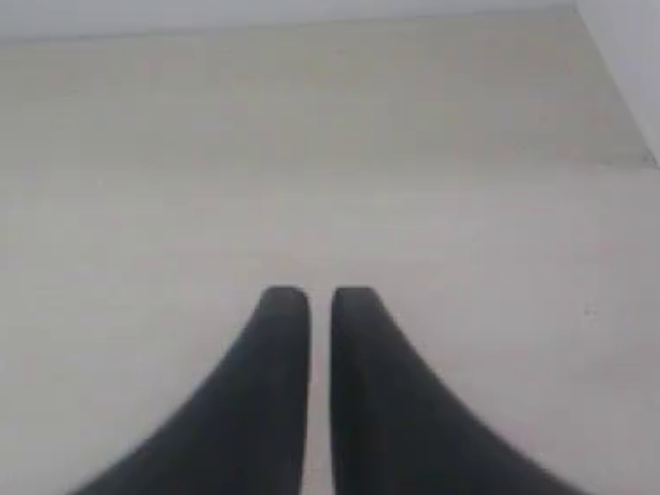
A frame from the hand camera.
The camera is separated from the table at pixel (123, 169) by 52.0 cm.
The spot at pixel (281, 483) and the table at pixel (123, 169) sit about 46.8 cm from each other.
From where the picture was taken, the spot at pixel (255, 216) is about 46.9 cm away.
